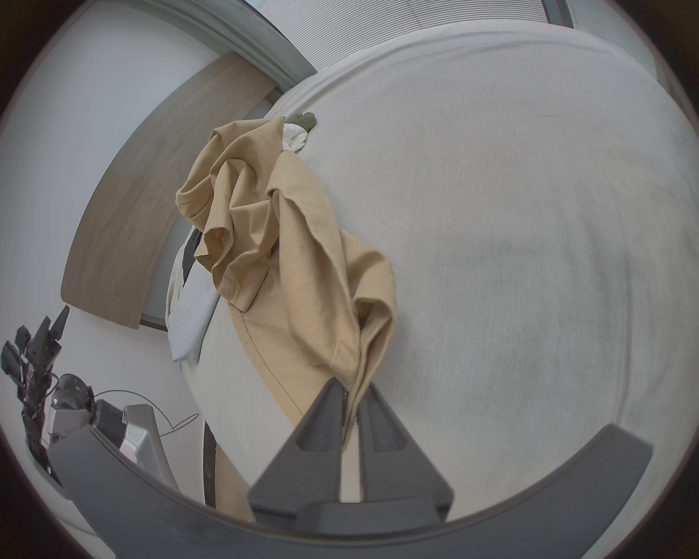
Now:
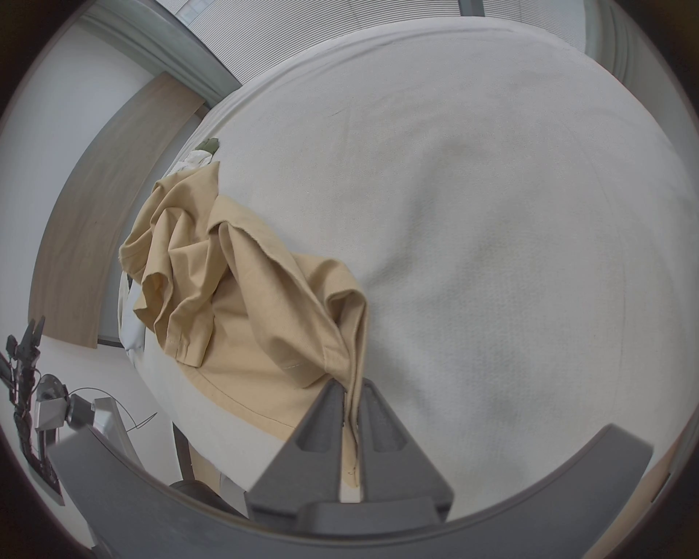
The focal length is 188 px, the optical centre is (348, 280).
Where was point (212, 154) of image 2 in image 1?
[307, 130]
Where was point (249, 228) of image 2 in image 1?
moved
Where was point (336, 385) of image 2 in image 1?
on the gripper
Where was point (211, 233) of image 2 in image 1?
moved
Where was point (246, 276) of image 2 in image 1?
moved
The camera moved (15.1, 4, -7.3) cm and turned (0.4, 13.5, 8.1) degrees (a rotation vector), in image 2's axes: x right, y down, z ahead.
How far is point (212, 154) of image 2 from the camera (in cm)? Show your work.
Match in image 1: (307, 130)
Lens distortion: too large to triangulate
Depth by eye ~ 35.6 cm
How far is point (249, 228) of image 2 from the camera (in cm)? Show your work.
Match in image 1: it moved, so can't triangulate
Depth by eye ~ 8.8 cm
